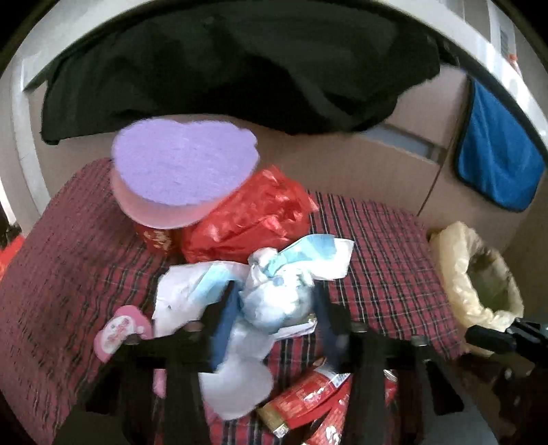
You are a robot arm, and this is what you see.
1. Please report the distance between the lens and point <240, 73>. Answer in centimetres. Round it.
Point <240, 73> appears at a camera distance of 16 cm.
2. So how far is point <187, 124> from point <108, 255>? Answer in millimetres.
distance from point <187, 124> to point <108, 255> is roughly 155 mm
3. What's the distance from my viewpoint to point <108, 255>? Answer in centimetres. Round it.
Point <108, 255> lies at roughly 16 cm from the camera.
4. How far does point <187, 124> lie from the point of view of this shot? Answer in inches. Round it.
Point <187, 124> has a depth from the camera of 5 in.
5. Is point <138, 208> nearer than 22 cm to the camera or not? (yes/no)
yes
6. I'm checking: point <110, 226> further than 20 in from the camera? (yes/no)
no
